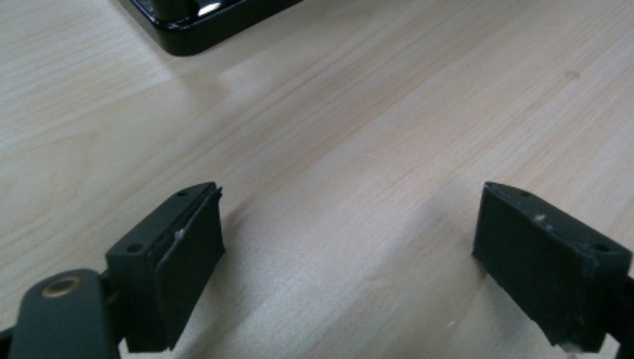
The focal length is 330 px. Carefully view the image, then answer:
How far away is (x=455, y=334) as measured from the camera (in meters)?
0.09

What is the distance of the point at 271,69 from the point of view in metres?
0.14

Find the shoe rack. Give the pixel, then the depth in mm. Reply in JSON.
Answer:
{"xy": [201, 23], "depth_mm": 135}

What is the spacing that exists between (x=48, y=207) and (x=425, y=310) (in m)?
0.13

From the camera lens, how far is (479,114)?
128 mm

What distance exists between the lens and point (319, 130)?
0.408 ft

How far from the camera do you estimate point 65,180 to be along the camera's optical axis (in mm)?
114

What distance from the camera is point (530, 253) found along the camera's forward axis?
2.53 inches

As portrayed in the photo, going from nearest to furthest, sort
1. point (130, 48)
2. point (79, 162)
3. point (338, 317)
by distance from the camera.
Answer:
point (338, 317) < point (79, 162) < point (130, 48)

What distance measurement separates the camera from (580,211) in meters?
0.11

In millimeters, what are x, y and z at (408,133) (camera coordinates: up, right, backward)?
(18, 35, -124)

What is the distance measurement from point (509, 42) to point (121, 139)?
17.1 cm

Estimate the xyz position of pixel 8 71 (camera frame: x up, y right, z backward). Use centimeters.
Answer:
(4.6, -13.2, -13.8)

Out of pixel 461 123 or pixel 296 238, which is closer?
pixel 296 238

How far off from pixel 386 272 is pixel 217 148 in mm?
74

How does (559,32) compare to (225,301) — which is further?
(559,32)

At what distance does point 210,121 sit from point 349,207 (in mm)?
63

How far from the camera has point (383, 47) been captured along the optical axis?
14.7cm
